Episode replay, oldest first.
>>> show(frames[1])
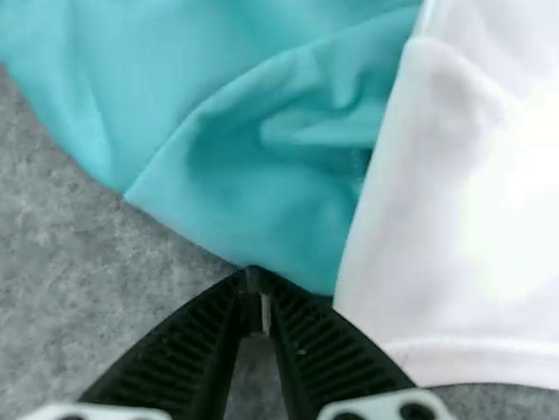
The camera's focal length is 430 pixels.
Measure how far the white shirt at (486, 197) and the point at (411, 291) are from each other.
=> approx. 4.1 cm
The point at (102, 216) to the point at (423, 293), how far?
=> approx. 10.3 cm
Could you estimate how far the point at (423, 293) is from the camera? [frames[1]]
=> approx. 13.6 cm
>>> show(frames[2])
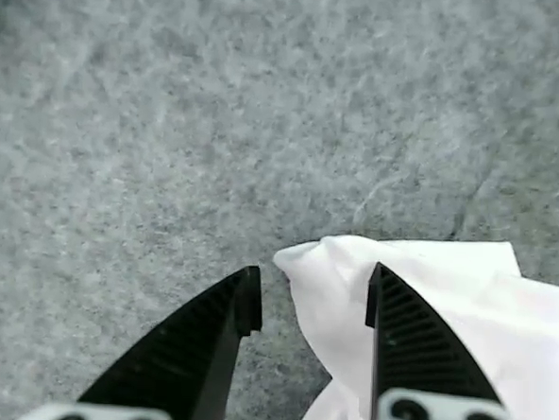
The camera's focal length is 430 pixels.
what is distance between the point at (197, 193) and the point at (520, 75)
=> approx. 9.7 cm
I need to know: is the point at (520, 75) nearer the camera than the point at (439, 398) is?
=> no
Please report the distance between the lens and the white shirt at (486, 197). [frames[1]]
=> approx. 14.4 cm
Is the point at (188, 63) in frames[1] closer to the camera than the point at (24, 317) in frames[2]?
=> yes
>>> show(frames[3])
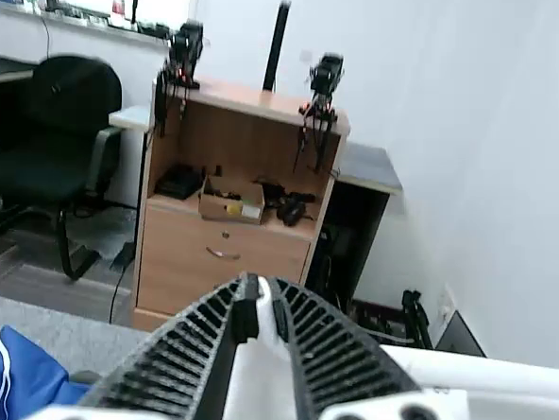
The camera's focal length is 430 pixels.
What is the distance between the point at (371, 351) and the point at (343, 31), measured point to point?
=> approx. 177.6 cm
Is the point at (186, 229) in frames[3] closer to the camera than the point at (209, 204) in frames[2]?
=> no
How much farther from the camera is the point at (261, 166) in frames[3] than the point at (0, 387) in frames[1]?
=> 129.0 cm
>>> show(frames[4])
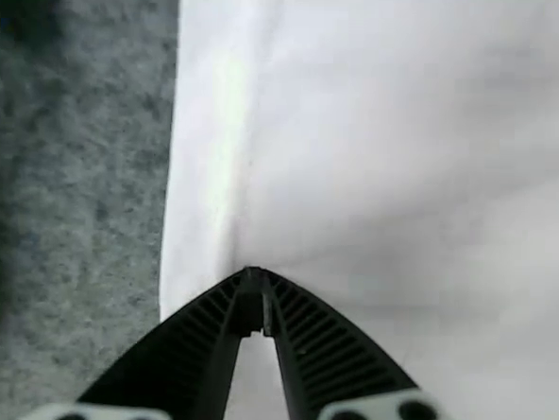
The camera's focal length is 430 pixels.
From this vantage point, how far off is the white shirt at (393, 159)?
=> approx. 11.4 cm
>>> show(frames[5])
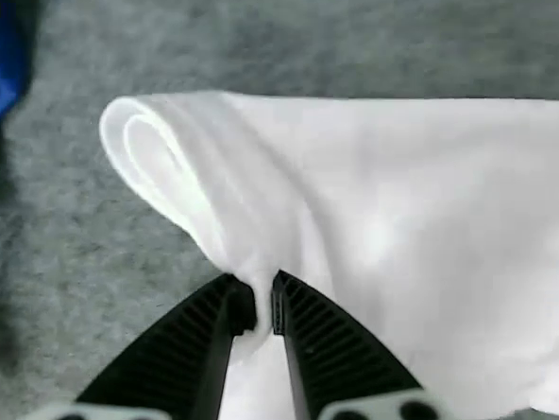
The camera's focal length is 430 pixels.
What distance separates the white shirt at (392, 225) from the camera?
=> approx. 16.2 cm
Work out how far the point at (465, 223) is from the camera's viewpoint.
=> approx. 16.2 cm
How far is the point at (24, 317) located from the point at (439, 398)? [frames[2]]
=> approx. 13.8 cm
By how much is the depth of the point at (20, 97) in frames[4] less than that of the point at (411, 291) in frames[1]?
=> 2.8 cm
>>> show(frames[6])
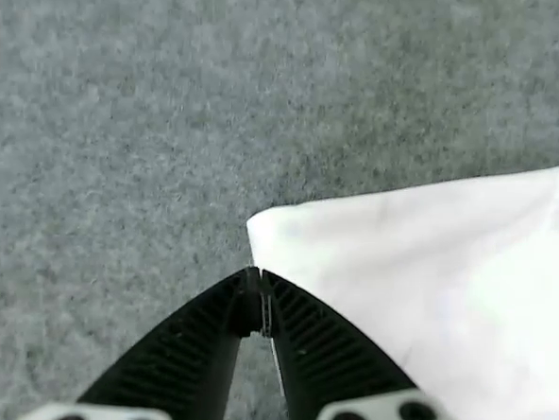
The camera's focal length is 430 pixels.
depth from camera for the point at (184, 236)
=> approx. 19.9 cm
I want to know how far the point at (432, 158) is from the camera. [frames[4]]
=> approx. 11.4 cm
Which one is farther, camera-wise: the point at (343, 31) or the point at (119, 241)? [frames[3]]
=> the point at (119, 241)
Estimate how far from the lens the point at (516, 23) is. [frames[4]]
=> approx. 10.4 cm
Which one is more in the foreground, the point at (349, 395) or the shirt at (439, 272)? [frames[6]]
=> the point at (349, 395)
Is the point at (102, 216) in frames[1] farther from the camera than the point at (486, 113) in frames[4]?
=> yes
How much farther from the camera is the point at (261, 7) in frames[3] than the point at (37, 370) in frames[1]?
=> 159.7 cm
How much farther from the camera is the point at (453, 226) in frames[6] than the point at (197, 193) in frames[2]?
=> 7.7 cm
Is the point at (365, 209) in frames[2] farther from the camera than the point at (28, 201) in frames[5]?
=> no
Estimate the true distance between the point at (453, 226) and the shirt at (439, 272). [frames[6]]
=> approx. 2.3 cm
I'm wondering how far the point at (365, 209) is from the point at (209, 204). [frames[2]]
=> approx. 4.9 cm
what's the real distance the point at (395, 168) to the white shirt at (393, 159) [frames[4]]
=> approx. 0.3 cm
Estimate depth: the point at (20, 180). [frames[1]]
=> approx. 13.0 cm
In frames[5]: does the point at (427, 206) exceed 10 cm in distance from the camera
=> yes
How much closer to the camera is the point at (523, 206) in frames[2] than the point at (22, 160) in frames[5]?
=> 3.2 cm
